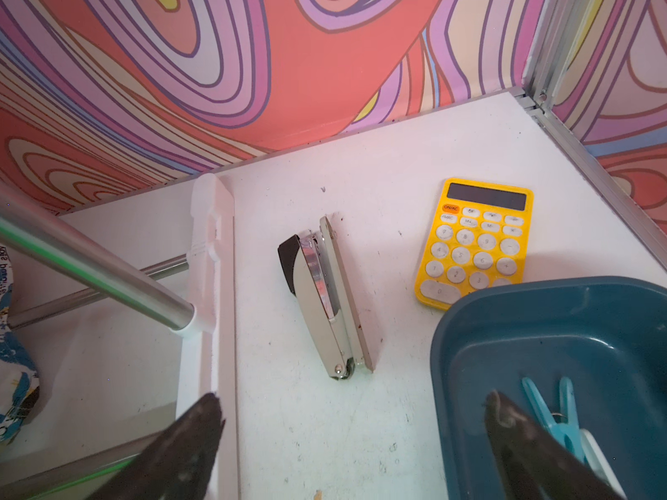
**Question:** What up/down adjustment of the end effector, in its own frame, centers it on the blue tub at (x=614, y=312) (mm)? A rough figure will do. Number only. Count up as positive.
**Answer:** -37

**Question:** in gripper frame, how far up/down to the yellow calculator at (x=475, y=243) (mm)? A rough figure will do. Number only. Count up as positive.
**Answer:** -28

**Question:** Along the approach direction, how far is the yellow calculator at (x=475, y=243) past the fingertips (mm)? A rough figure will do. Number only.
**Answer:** 183

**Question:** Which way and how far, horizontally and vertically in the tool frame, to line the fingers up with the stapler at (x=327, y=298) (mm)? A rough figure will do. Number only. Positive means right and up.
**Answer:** -23, -64

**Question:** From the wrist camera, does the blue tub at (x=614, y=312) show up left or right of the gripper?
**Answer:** right

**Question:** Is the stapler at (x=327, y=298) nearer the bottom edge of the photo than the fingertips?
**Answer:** no

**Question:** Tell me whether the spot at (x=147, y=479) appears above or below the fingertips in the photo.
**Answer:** below

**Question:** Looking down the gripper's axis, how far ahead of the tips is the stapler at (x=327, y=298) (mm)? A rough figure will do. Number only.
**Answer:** 148

